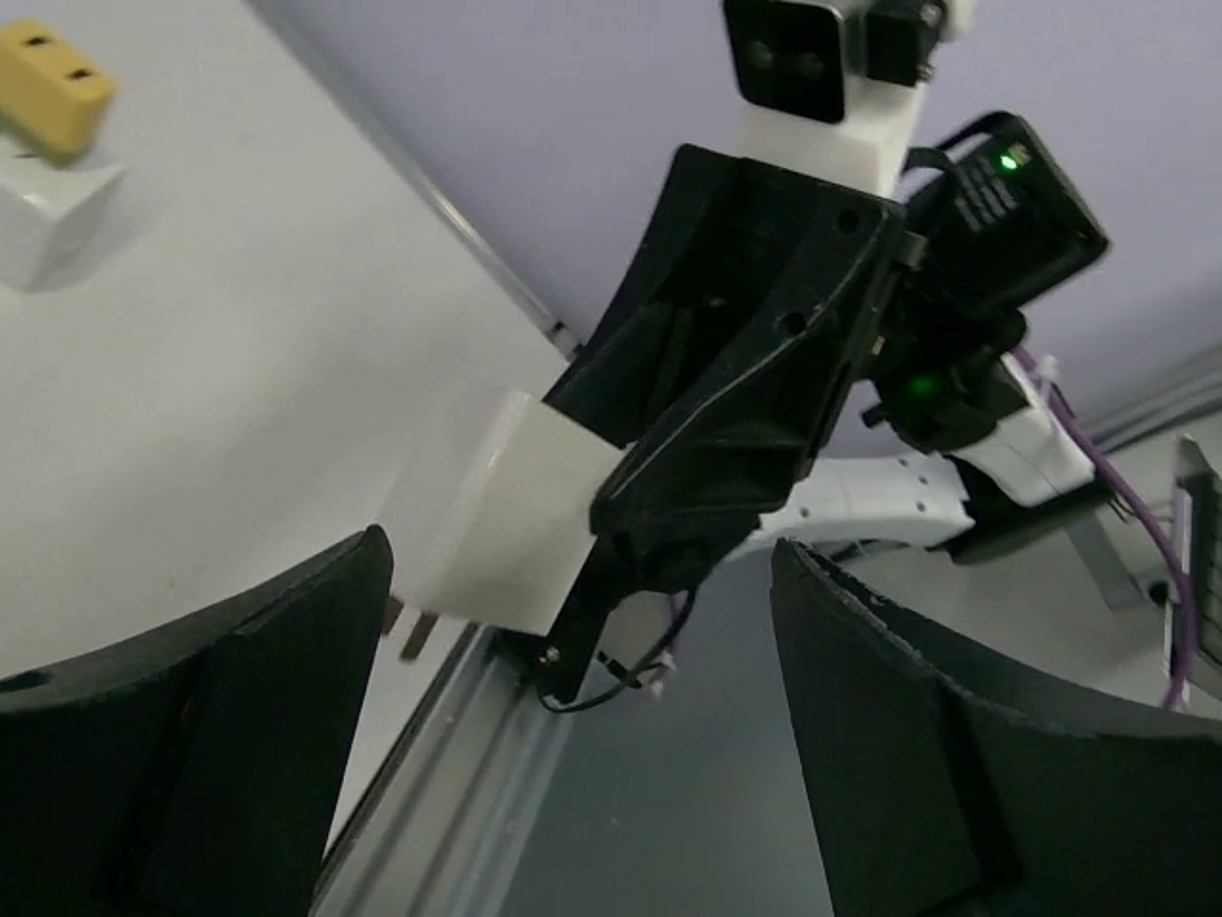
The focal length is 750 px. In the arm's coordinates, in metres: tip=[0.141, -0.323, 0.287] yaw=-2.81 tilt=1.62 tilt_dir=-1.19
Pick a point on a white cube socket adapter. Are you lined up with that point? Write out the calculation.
White cube socket adapter: at (485, 516)
Going straight down, the gripper lands at: (118, 847)
Offset right in the picture ~ -0.009 m (measured parallel to the ground, though from here the point appears right of the landing spot)
Offset up in the picture ~ 0.018 m
Picture right, in the arm's axes = (cos(yaw), sin(yaw)) = (cos(-2.81), sin(-2.81)) = (-0.946, -0.326)
Picture up, in the arm's axes = (-sin(yaw), cos(yaw)) = (0.326, -0.946)
Move = offset right * picture right + offset up * picture up = -0.009 * (-0.946, -0.326) + 0.018 * (0.326, -0.946) = (0.014, -0.014) m
Goal = tip + move = (0.141, -0.323) + (0.014, -0.014) = (0.155, -0.337) m
Length of the move = sqrt(0.014**2 + (-0.014)**2) = 0.01980 m
Lined up (within 0.02 m)? 0.01980 < 0.02, so yes
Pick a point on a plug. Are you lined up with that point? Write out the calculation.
Plug: at (58, 94)
Going straight down, the gripper lands at: (118, 847)
Offset right in the picture ~ -0.169 m
Offset up in the picture ~ 0.242 m
Picture right, in the arm's axes = (cos(yaw), sin(yaw)) = (cos(-2.81), sin(-2.81)) = (-0.946, -0.326)
Picture up, in the arm's axes = (-sin(yaw), cos(yaw)) = (0.326, -0.946)
Move = offset right * picture right + offset up * picture up = -0.169 * (-0.946, -0.326) + 0.242 * (0.326, -0.946) = (0.239, -0.174) m
Goal = tip + move = (0.141, -0.323) + (0.239, -0.174) = (0.380, -0.497) m
Length of the move = sqrt(0.239**2 + (-0.174)**2) = 0.296 m
Lined up (within 0.02 m)? 0.296 >= 0.02, so no
